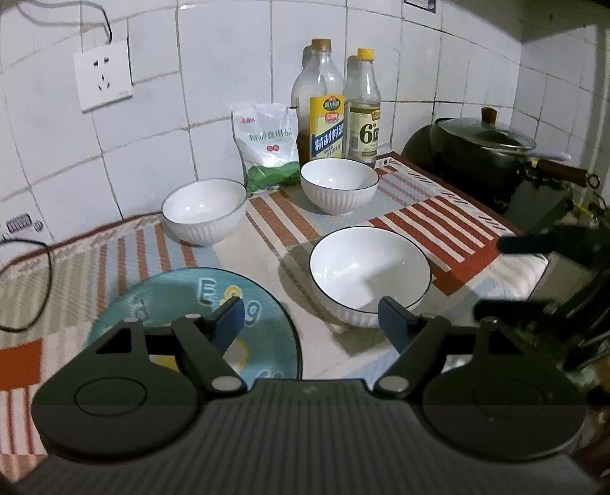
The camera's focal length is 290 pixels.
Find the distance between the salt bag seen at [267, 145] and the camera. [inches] approx. 18.2 in
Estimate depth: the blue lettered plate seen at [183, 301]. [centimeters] approx. 25.7 cm
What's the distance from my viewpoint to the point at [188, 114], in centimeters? approx. 39.4 cm
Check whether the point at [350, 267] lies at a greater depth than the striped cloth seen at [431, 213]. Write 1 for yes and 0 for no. 0
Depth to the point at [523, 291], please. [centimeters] approx. 30.1 cm
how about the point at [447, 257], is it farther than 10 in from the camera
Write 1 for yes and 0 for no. 1
